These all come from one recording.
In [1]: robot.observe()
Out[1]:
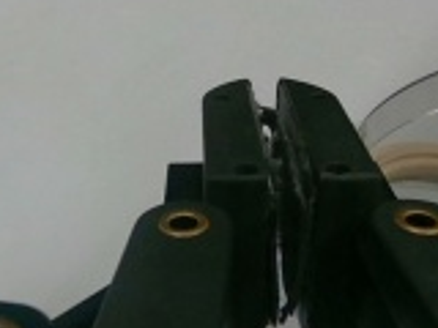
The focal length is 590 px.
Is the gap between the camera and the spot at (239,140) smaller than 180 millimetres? Yes.
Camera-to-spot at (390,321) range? 74 millimetres.
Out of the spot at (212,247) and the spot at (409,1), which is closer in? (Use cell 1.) The spot at (212,247).
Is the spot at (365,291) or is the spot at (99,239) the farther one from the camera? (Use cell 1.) The spot at (99,239).
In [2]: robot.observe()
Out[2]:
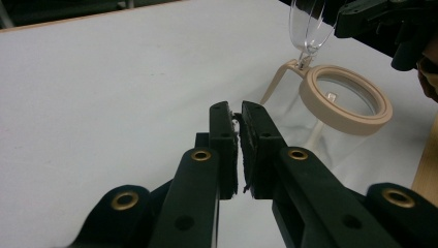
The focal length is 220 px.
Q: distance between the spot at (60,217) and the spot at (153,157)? 86 millimetres.
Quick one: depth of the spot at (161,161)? 220 millimetres.
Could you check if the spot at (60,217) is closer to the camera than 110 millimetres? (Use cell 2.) No.
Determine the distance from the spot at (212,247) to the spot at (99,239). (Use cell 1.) 191 millimetres.
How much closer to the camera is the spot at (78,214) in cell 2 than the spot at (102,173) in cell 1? 104 millimetres.
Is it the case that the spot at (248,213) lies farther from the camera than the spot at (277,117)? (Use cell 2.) No.
